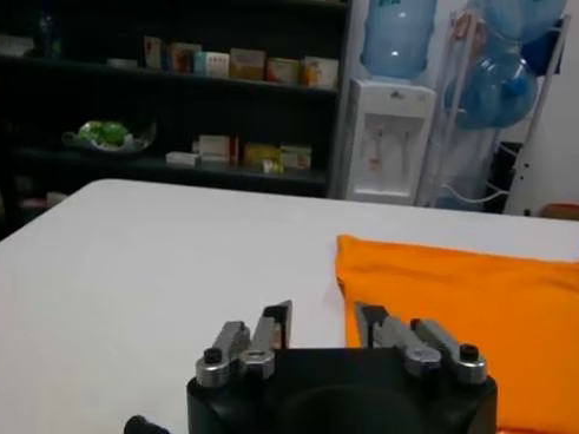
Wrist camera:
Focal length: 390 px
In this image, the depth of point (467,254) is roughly 0.45 m.
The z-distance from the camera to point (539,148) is 1.89 m.
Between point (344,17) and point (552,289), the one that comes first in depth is point (552,289).
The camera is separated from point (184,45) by 1.72 m.
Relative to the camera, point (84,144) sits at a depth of 1.67 m.
